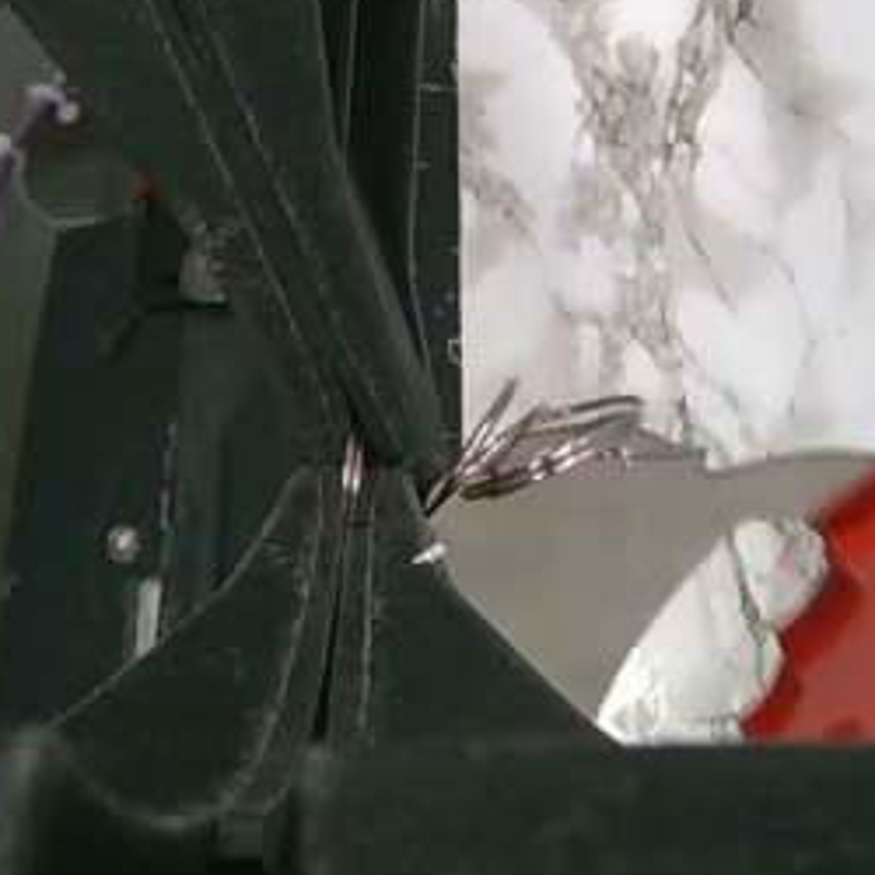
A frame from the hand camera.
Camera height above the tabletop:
0.35 m
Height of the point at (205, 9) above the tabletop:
0.26 m
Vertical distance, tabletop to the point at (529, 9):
0.00 m
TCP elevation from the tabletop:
0.22 m
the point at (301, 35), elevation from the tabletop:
0.26 m
